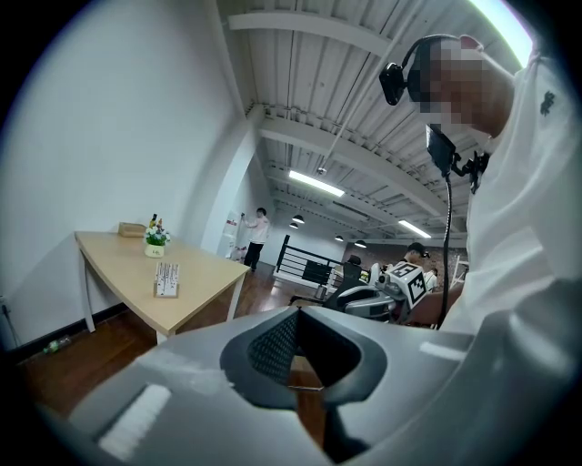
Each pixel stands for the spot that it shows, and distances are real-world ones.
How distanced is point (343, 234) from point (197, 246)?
4.25m

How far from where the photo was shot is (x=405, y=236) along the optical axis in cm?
406.4

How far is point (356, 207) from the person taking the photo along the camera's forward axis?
387.7 cm

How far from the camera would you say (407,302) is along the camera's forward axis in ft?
0.72

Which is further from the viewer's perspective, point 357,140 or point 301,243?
point 301,243

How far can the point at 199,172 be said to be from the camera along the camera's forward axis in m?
1.38

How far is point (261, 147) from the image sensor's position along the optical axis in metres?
2.70

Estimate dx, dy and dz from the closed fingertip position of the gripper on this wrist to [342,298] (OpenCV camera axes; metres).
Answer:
(0.107, 0.098, 0.188)

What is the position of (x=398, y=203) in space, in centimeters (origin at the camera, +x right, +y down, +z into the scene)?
(274.4, -82.0, 303.0)

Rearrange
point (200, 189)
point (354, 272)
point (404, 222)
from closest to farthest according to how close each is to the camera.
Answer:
1. point (200, 189)
2. point (354, 272)
3. point (404, 222)

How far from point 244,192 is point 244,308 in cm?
232.3

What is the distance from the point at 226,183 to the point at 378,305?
197.0 cm

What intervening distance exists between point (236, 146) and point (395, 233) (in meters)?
5.28

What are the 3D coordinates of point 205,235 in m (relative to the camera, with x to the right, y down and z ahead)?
(-1.132, 0.007, 1.583)

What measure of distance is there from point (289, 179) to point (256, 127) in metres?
1.99

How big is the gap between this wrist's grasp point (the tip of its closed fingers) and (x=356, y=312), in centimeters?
20.3

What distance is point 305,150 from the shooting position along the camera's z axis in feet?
8.46

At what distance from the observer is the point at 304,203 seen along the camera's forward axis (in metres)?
4.46

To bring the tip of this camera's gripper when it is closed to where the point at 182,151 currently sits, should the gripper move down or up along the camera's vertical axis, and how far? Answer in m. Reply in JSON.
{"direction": "up", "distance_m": 0.871}

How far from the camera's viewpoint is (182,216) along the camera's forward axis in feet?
4.42

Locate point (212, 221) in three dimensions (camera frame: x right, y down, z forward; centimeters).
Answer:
(-107.0, -17.4, 165.5)

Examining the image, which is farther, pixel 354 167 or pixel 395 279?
pixel 354 167

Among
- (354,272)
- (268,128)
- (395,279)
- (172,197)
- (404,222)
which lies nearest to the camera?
(395,279)

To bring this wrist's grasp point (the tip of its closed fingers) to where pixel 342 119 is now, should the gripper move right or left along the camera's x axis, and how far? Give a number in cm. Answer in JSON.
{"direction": "right", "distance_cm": 68.7}

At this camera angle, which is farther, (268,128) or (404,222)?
(404,222)

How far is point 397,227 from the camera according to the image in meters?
3.95

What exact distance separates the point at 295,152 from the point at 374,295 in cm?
312.7
